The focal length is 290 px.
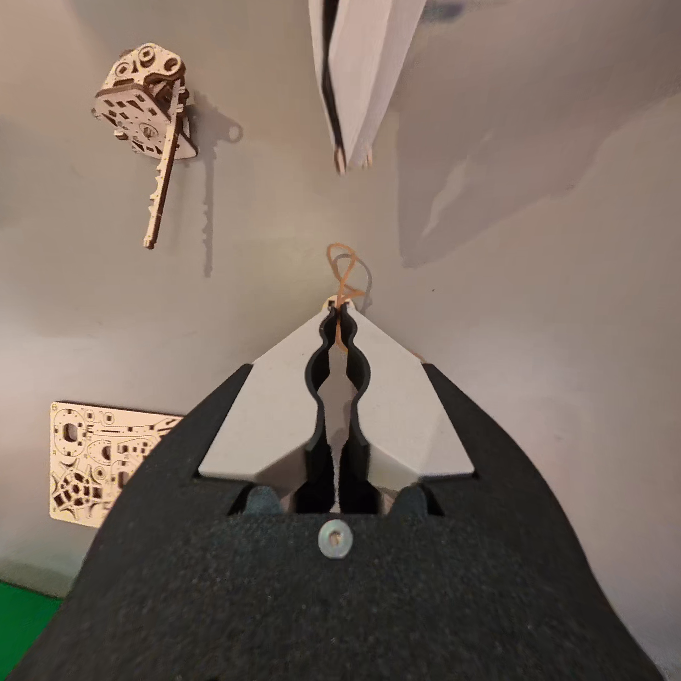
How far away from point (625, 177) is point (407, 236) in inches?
4.37

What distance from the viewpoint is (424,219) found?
0.166 m

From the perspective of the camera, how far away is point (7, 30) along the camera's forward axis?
0.213 metres

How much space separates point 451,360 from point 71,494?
0.292 metres

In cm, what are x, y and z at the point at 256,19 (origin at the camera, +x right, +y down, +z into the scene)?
(-5.3, -20.0, 17.8)

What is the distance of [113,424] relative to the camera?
0.677 ft

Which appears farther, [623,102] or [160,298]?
[160,298]

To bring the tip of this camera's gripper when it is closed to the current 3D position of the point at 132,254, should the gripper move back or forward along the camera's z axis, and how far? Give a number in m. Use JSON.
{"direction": "forward", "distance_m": 0.049}

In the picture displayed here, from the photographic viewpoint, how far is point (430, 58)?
161 mm

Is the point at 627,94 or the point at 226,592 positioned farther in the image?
the point at 627,94

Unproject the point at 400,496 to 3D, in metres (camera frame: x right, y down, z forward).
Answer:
(0.012, 0.032, 0.059)

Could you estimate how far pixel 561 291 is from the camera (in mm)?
154

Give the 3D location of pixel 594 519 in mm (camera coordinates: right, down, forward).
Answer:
(138, 97, 156)

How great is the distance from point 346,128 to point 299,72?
5.28 inches

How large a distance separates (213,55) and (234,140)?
0.186ft

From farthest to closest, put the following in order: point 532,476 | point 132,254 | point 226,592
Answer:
point 132,254, point 532,476, point 226,592

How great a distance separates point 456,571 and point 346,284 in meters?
0.149

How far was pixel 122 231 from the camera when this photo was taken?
0.203 metres

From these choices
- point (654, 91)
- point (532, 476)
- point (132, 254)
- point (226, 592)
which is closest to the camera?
point (226, 592)

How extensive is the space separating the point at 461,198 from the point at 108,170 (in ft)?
0.787

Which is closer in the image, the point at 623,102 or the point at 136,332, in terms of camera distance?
the point at 623,102

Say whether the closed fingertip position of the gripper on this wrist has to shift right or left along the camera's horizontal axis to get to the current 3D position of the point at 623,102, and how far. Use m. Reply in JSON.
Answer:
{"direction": "right", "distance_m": 0.144}

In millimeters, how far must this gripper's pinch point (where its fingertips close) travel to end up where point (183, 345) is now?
119

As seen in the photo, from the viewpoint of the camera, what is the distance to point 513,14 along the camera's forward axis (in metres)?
0.153

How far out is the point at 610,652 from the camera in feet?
0.135

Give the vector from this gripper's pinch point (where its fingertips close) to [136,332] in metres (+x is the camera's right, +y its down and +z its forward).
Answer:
(-0.146, 0.009, 0.052)

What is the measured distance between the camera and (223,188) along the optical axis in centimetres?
18.7
